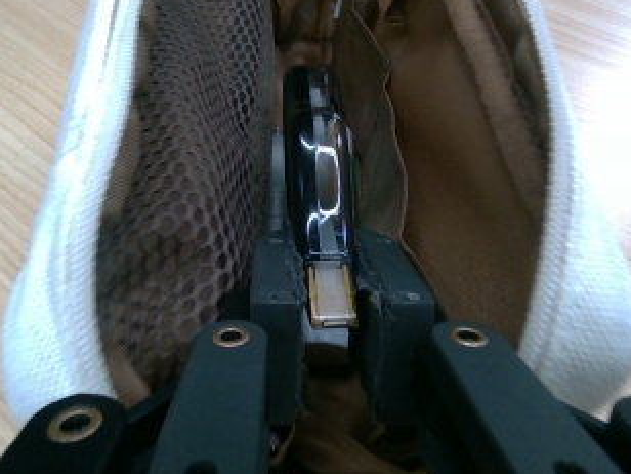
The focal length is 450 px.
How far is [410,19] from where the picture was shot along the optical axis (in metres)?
0.13

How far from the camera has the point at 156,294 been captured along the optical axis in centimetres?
7.7

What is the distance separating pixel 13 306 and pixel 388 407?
66 millimetres

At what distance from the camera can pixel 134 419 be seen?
0.06m

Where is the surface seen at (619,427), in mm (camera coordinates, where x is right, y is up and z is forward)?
(38, -24, 58)

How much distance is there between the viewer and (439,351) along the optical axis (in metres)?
0.07

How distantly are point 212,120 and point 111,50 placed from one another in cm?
3.4

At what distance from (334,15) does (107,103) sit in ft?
0.57

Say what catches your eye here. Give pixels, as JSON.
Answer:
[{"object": "brown mesh pocket", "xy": [191, 169]}]

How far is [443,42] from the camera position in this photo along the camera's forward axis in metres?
0.11

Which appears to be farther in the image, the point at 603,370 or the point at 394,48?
the point at 394,48

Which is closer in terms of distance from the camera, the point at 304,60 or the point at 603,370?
the point at 603,370

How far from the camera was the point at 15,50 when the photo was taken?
0.793ft

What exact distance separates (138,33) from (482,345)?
0.08m

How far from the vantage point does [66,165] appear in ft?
0.23

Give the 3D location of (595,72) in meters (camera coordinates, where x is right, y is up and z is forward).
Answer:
(0.150, 0.088, 0.249)

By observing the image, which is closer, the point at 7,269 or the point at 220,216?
the point at 220,216

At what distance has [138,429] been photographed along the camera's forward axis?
0.198ft
